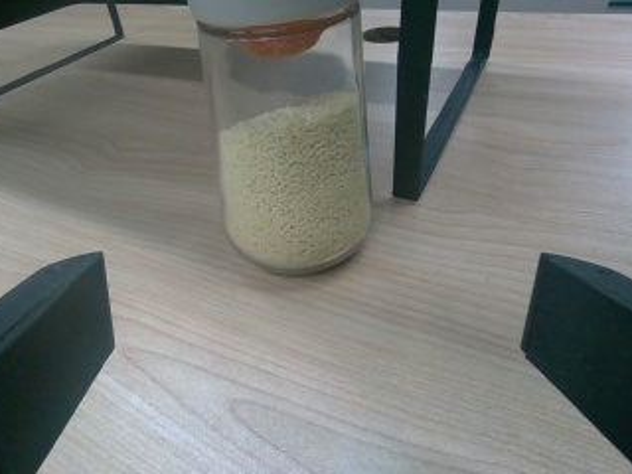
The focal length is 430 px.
Not the pixel distance, the real one: how far is pixel 164,301 from pixel 226,83? Measure in cm. -> The distance is about 9.2 centimetres.
depth of pixel 101,66 relative to pixel 58,184, how much more
Measure in cm. -> Pixel 101,66 is farther by 15.8 centimetres.
From pixel 471,267, how far is pixel 101,66? Measure in cm. -> About 39.6 centimetres, straight-line.
Give me the range from the camera to pixel 273,168. Measure in cm. -> Maybe 14.7 centimetres.
